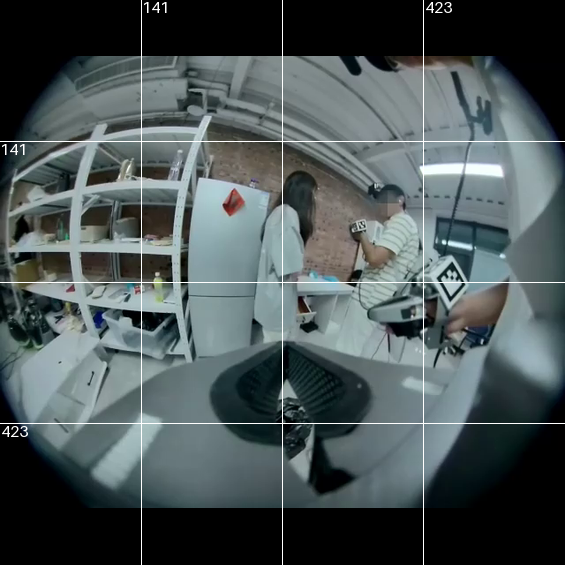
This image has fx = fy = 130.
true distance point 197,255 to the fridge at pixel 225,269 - 22.3 cm
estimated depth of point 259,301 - 73.3 cm
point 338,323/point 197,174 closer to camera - point 197,174
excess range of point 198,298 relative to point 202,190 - 18.7 cm
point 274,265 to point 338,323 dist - 193.7 cm
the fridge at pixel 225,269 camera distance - 94.2 cm
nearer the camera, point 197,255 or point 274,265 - point 274,265
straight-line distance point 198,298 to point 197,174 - 129.3 cm
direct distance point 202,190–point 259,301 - 82.7 cm
